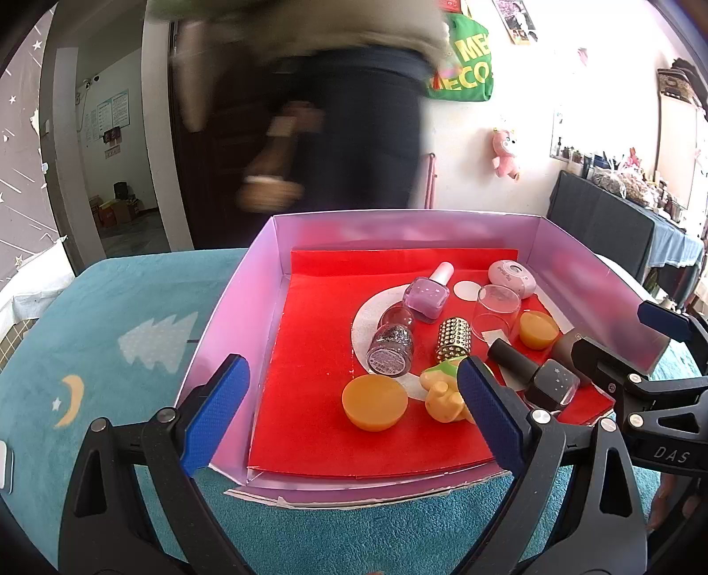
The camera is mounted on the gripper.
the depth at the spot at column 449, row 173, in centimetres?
Its depth is about 110cm.

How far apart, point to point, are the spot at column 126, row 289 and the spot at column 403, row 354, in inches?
I get 14in.

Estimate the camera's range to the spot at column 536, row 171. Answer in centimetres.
107cm from the camera.

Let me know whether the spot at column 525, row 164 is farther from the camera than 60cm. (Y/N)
Y

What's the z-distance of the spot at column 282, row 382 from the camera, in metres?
0.17m from the camera.

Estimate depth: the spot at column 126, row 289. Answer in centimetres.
It's about 27cm away.

